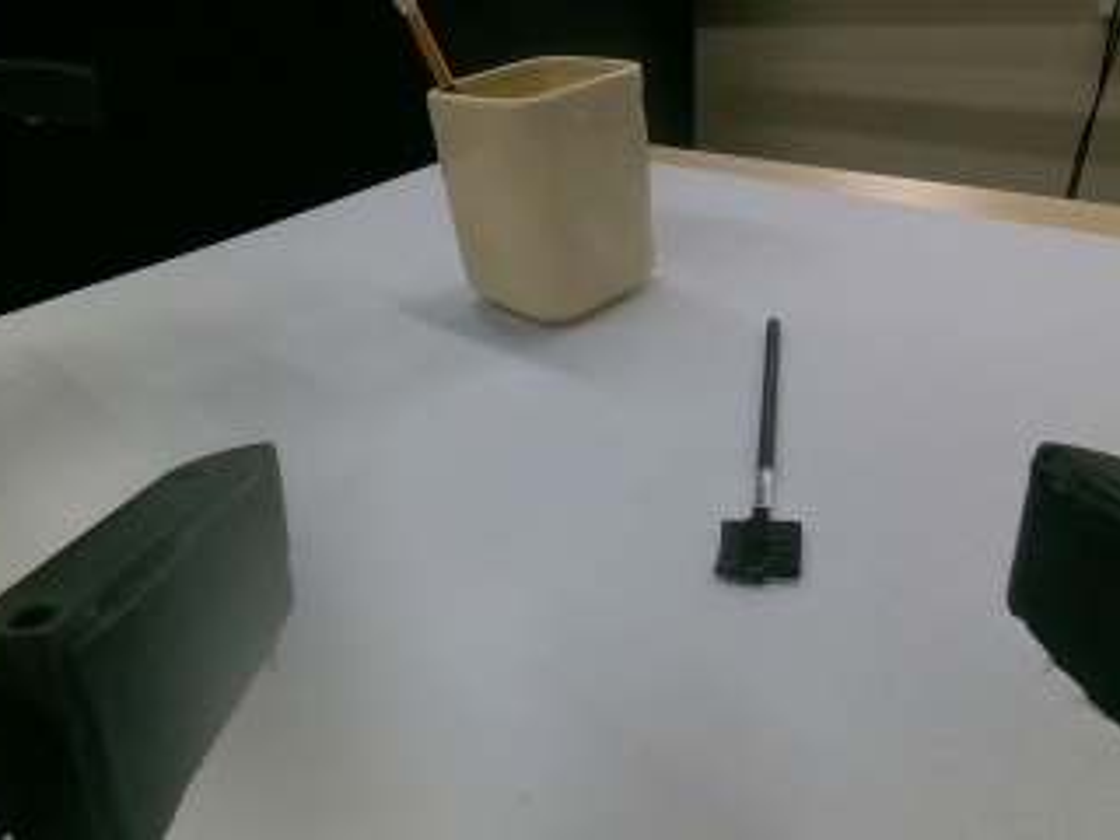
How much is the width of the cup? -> 0.095 m.
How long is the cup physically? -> 0.138 m.
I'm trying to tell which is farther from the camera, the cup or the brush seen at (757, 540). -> The cup.
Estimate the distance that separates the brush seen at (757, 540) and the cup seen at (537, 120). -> 0.198 m.
